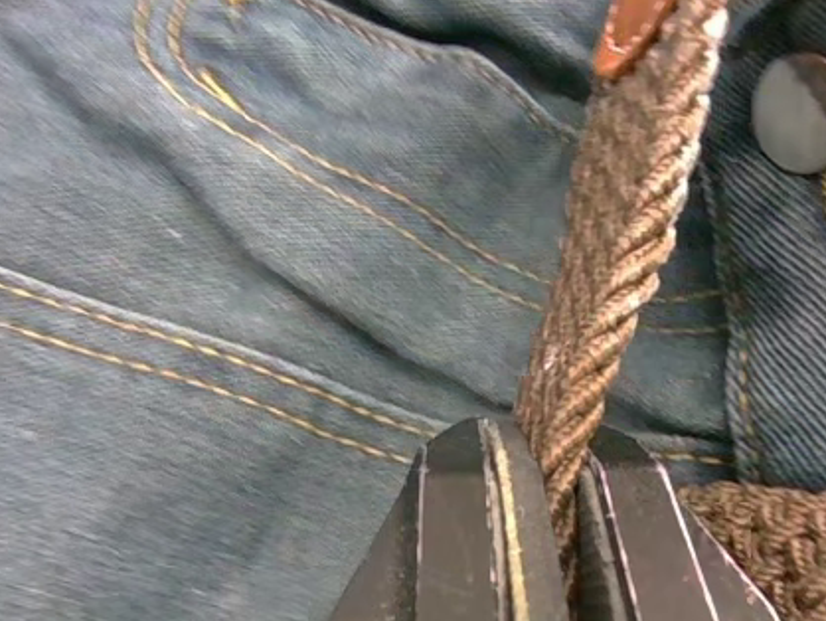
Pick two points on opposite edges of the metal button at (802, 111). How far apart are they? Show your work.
Actual span ≈ 1.6 cm
Edges: (802, 54), (802, 173)
Span in pixels = 173 - 54 = 119 px
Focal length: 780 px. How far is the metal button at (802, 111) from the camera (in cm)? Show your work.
Depth = focal length × actual span / span in pixels = 780 × 1.6 / 119 = 10.5 cm
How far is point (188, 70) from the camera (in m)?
0.140
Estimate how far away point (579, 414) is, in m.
0.076
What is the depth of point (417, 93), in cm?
14.8
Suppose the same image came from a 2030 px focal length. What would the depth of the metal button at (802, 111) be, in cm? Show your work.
Depth = focal length × actual span / span in pixels = 2030 × 1.6 / 119 = 27.3 cm
